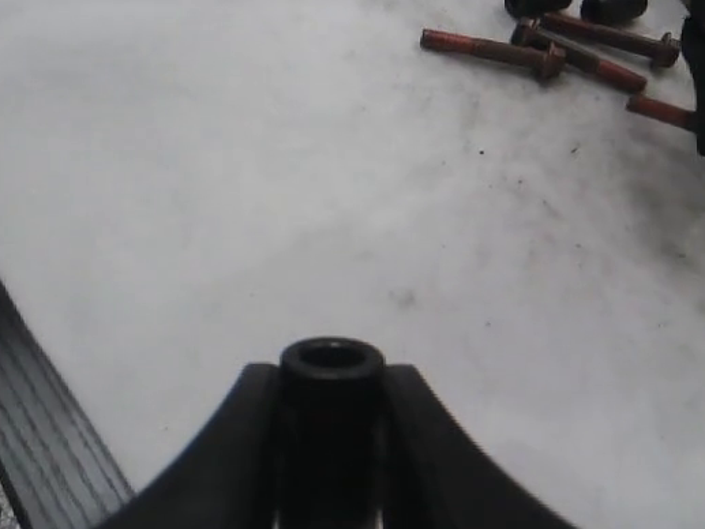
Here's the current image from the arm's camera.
Question: For my depth test, please say which of the spot at [304, 228] and the black sleeve near [332, 465] is the farther object. Answer in a sentence.
Answer: Of the spot at [304, 228] and the black sleeve near [332, 465], the more remote from the camera is the spot at [304, 228].

Question: depth from camera for the spot at [345, 387]
Give it in cm. Roughly is fine. Answer in a sentence.
Answer: The spot at [345, 387] has a depth from the camera of 10 cm.

Question: the depth at the spot at [303, 130] in cm? Roughly is fine. Answer in a sentence.
Answer: The spot at [303, 130] lies at roughly 31 cm from the camera.

Question: how far away is the black sleeve near [332, 465] from the spot at [422, 409]
Give it in cm. Roughly is fine. Answer in a sentence.
Answer: The real-world distance between the spot at [422, 409] and the black sleeve near [332, 465] is approximately 2 cm.

Question: How far is the spot at [345, 387] away from the spot at [304, 228] in cm? Roughly is fine. Answer in a sentence.
Answer: The segment joining the spot at [345, 387] and the spot at [304, 228] has a length of 19 cm.

